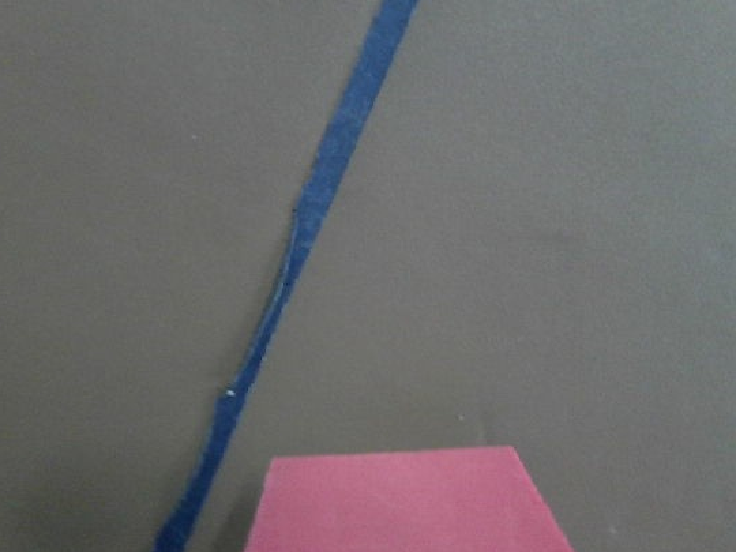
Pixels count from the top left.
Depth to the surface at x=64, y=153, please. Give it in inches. 7.4
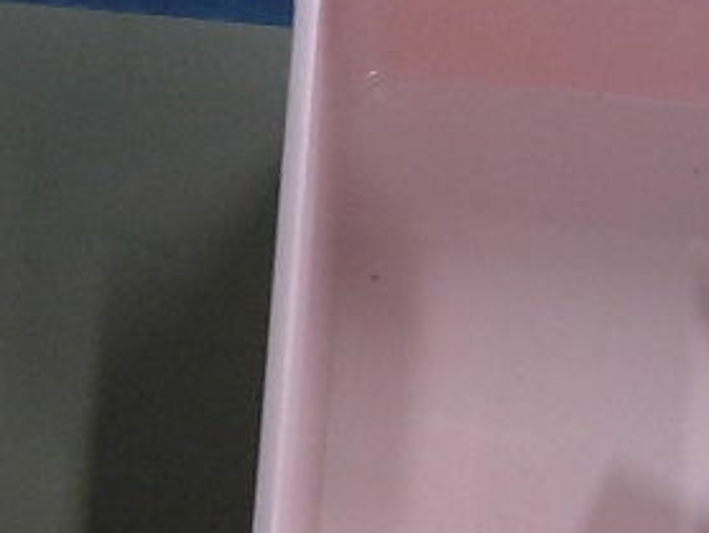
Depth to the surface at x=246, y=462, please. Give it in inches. 12.6
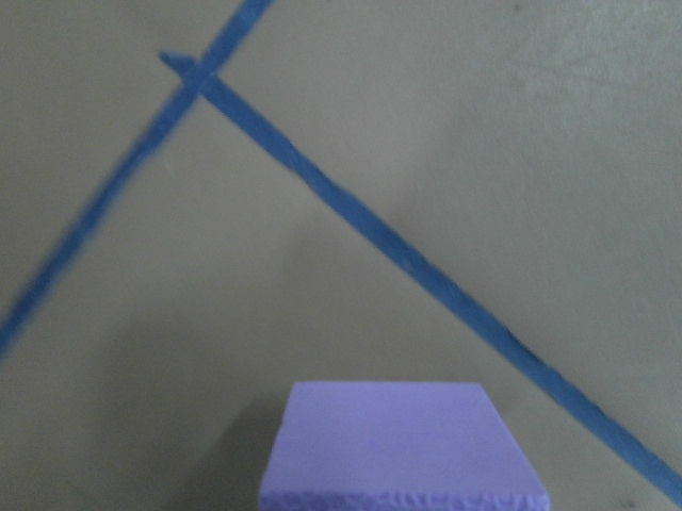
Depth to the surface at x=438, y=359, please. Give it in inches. 8.2
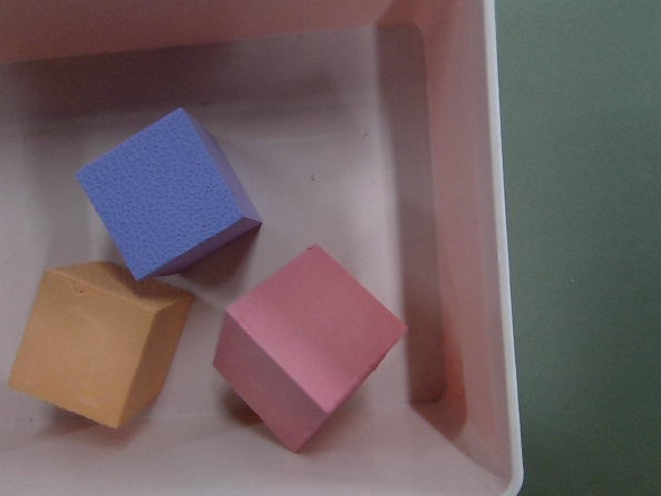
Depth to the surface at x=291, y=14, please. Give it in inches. 11.2
